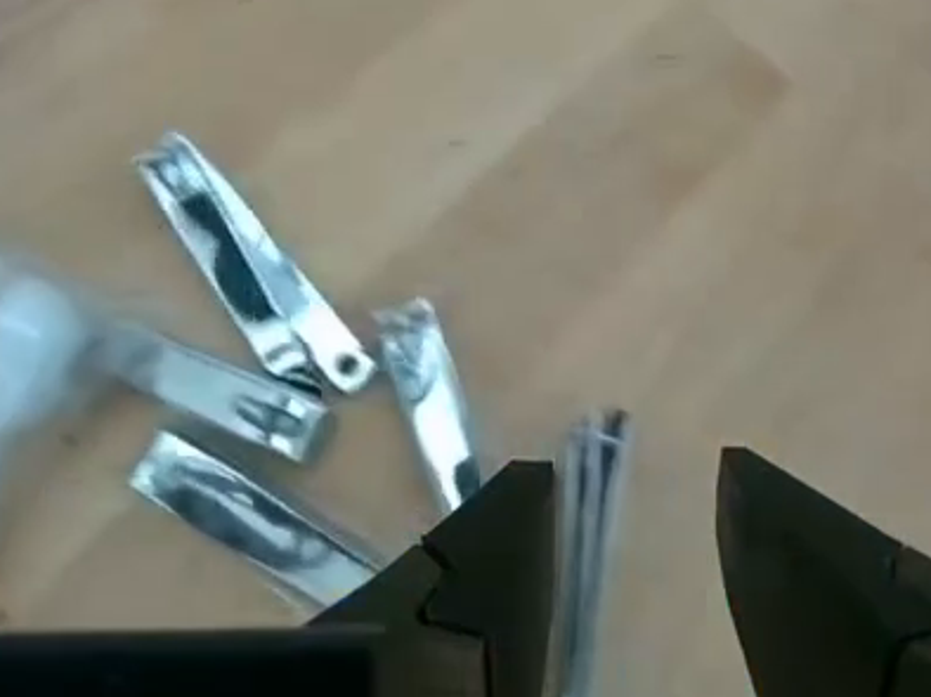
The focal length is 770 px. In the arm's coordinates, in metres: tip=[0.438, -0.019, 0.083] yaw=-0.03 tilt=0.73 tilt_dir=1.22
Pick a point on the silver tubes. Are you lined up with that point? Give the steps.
Silver tubes: pixel (249, 296)
Spot straight below the gripper: (507, 533)
Offset right in the image ~ -0.069 m
Offset up in the image ~ 0.057 m
Image right, in the arm's axes = (cos(yaw), sin(yaw)) = (cos(-0.03), sin(-0.03)) = (1.000, -0.030)
Image up, in the arm's axes = (-sin(yaw), cos(yaw)) = (0.030, 1.000)
Move = offset right * image right + offset up * image up = -0.069 * (1.000, -0.030) + 0.057 * (0.030, 1.000) = (-0.067, 0.059) m
Goal = tip + move = (0.438, -0.019) + (-0.067, 0.059) = (0.371, 0.040) m
Distance to move = sqrt((-0.067)**2 + 0.059**2) = 0.089 m
Lined up (within 0.02 m)? 0.089 >= 0.02, so no
